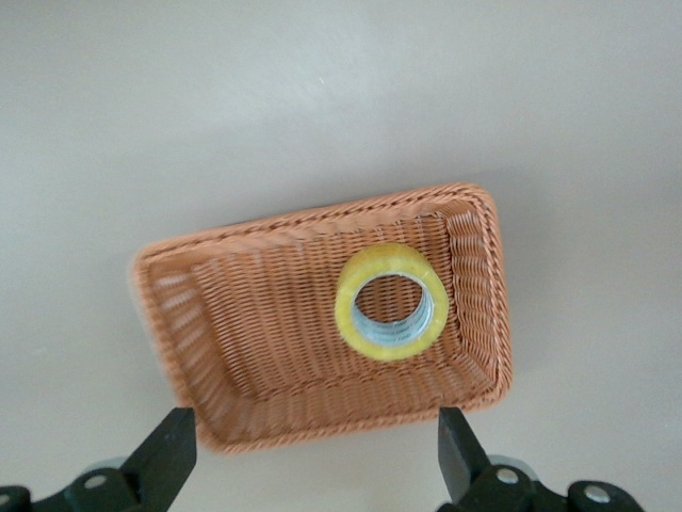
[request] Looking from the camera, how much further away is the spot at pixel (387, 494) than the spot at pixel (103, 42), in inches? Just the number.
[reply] 6.3
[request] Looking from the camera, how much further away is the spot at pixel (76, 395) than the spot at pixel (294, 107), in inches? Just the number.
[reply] 3.3
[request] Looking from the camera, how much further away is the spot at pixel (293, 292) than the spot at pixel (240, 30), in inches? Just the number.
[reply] 2.8
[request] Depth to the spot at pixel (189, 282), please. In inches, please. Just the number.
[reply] 17.1
